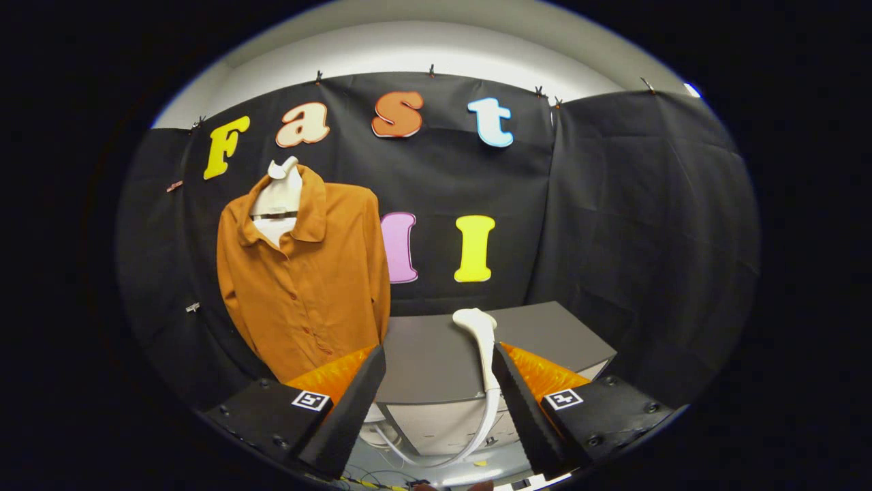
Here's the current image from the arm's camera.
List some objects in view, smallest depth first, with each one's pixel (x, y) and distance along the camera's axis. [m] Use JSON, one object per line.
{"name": "white clothes hanger", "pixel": [280, 198], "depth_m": 0.364}
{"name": "brown shirt", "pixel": [304, 304], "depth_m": 0.401}
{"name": "white garment steamer", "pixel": [481, 324], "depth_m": 0.469}
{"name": "yellow letter", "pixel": [306, 123], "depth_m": 0.611}
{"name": "brown letter", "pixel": [398, 116], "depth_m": 0.697}
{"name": "blue letter", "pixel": [488, 111], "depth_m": 0.752}
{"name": "purple letter", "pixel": [396, 227], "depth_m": 0.830}
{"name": "yellow letter", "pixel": [475, 230], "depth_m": 0.892}

